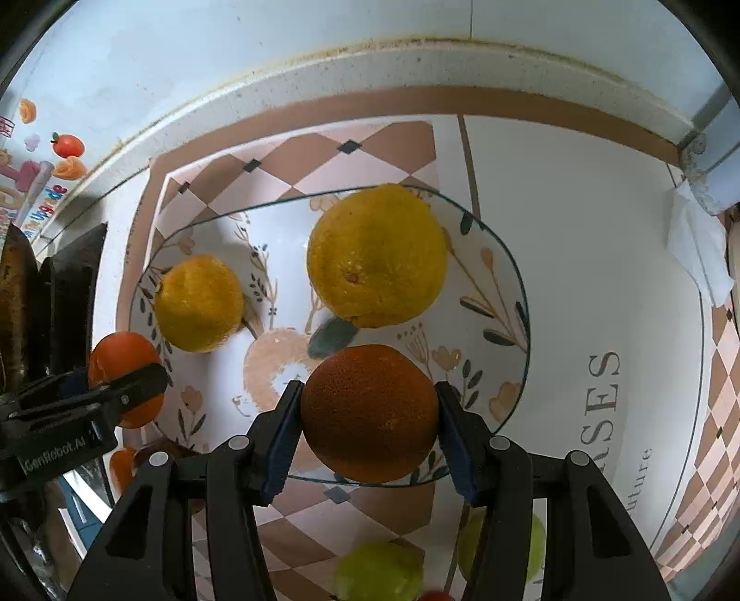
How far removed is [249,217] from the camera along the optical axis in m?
0.158

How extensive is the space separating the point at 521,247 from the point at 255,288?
0.545ft

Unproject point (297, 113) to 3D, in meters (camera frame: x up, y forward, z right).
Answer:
(0.167, 0.191, -0.060)

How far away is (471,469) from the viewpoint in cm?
6.3

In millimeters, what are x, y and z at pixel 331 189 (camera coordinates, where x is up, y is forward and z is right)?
(83, 177, -25)

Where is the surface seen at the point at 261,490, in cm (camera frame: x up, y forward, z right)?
(-4.4, 5.7, -2.6)

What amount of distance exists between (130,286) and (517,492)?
0.326 metres

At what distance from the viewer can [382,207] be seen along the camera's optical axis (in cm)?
10.0

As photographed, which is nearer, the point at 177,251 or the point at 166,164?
the point at 177,251

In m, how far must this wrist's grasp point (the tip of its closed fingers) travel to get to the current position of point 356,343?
0.034

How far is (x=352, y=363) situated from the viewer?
0.307 ft

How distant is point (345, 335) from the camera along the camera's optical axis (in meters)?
0.157

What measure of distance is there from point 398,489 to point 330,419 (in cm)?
10.1

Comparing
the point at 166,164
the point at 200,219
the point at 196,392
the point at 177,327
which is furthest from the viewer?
the point at 166,164

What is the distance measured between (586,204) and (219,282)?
0.235 meters

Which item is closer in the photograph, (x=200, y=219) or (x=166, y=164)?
(x=200, y=219)

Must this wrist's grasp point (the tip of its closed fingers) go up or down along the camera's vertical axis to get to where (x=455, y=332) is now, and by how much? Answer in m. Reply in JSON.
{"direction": "up", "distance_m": 0.027}

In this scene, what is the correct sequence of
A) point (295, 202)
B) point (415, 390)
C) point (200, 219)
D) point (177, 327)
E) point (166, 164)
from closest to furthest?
point (415, 390) < point (177, 327) < point (295, 202) < point (200, 219) < point (166, 164)

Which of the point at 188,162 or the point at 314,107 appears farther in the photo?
the point at 188,162

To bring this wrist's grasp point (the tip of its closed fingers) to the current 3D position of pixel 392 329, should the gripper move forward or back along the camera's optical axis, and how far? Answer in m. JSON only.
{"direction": "forward", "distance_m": 0.023}

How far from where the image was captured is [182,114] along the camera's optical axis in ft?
0.574

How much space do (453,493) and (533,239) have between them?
6.38 inches

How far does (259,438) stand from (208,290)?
0.290ft

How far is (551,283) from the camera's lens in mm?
144

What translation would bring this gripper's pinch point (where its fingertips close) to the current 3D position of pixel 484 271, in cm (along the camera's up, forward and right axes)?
(5.8, 0.4, 5.7)

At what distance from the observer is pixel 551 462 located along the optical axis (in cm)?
6.2

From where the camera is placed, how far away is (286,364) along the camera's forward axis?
16.2 centimetres
